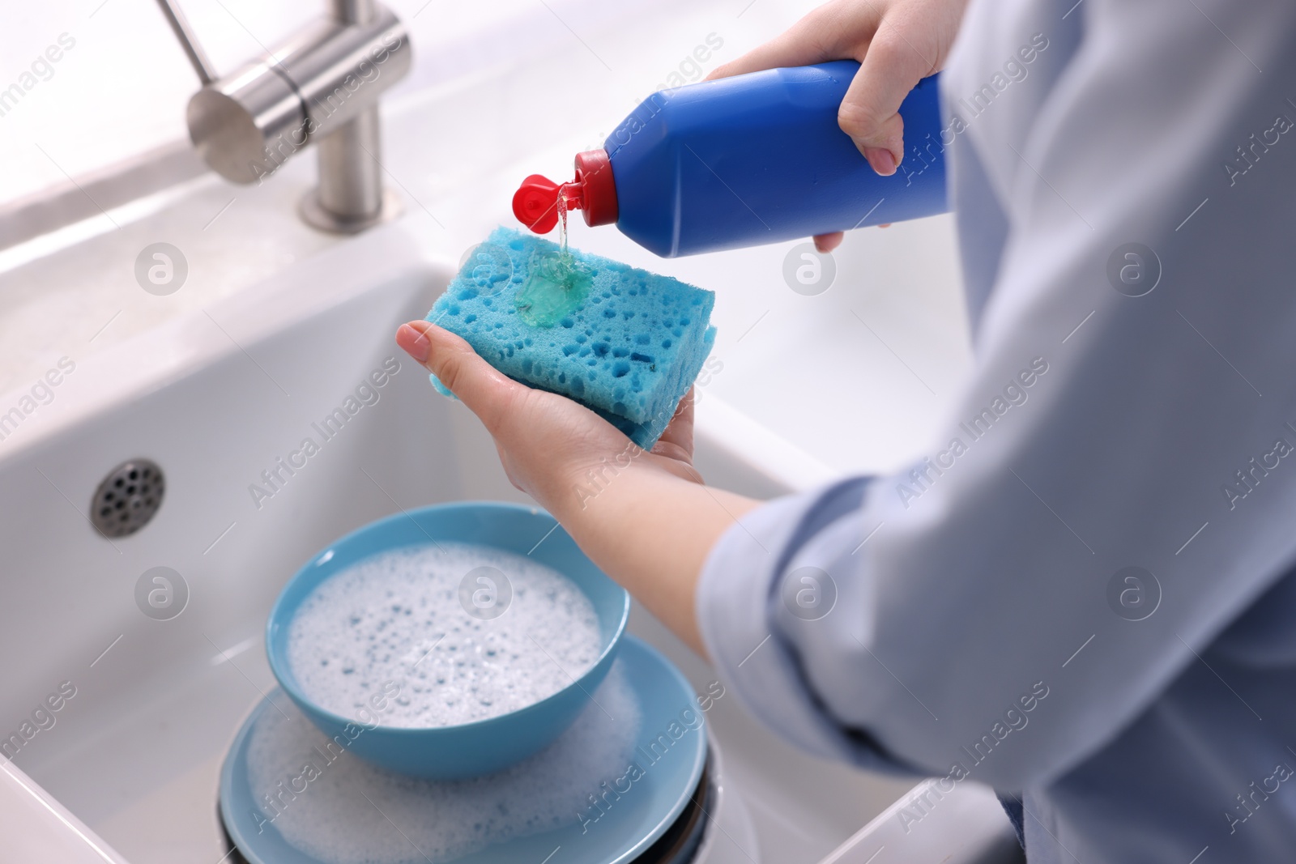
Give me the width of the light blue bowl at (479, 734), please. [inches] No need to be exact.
Around 7 inches
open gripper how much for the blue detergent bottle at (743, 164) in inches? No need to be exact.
Around 3 inches
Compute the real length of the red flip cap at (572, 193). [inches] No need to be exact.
Around 2 inches
